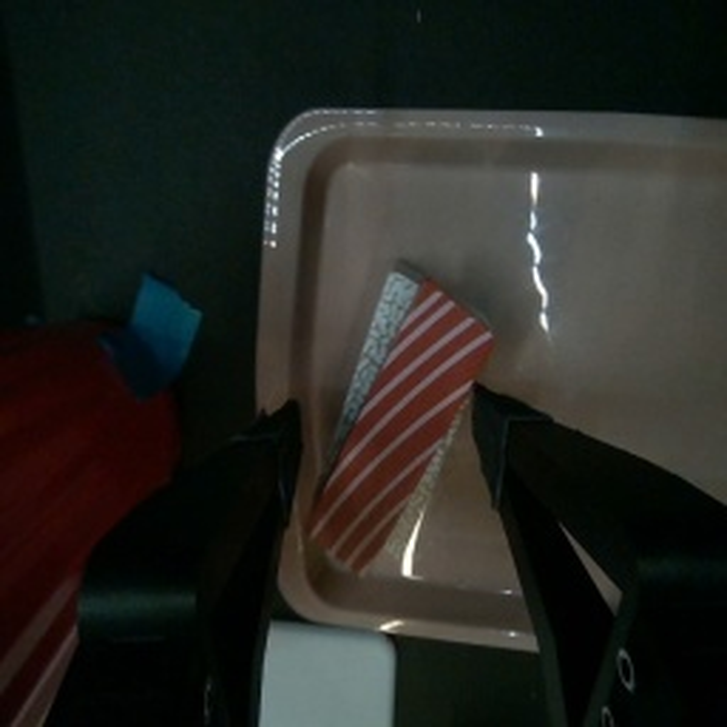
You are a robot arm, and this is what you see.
Q1. What is the depth value of the spot at <248, 143>?
a: 1.8 in
b: 6.2 in
c: 0.9 in
d: 3.3 in
A1. b

Q2. How do the spot at <41, 208> and the spot at <682, 72> compare, which is closer to the camera?
a: the spot at <682, 72>
b: the spot at <41, 208>
A2. a

Q3. Distance of the spot at <682, 72> relative to the spot at <24, 89>?
a: 13.9 in
b: 8.9 in
c: 3.7 in
d: 5.7 in
A3. b

Q4. Distance of the spot at <634, 504> from the lens?
a: 1.2 in
b: 1.9 in
c: 3.1 in
A4. c

Q5. Report the point-to-point distance between the spot at <603, 222> and the spot at <328, 404>.
a: 4.3 in
b: 9.4 in
A5. a

Q6. Which is closest to the camera between the spot at <328, 404> and the spot at <603, 222>?
a: the spot at <603, 222>
b: the spot at <328, 404>
A6. a

